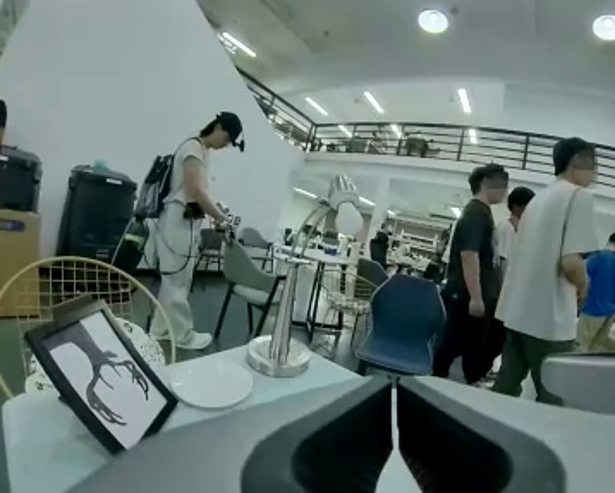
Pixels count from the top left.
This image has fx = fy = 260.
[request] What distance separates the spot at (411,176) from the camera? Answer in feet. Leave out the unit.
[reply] 13.9
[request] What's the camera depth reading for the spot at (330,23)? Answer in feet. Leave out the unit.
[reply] 13.8
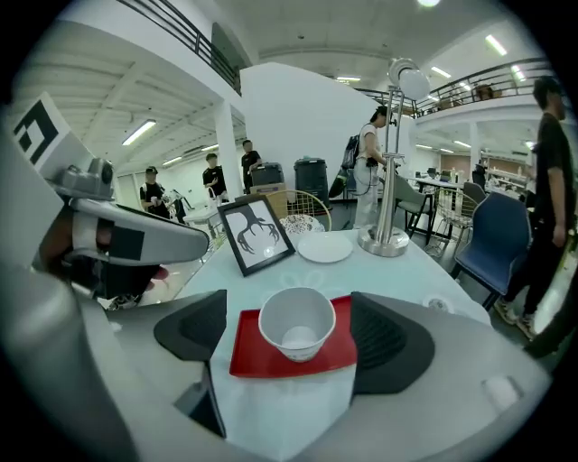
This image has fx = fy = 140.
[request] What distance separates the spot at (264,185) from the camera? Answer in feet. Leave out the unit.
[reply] 7.4
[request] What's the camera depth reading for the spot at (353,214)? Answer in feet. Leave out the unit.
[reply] 7.8
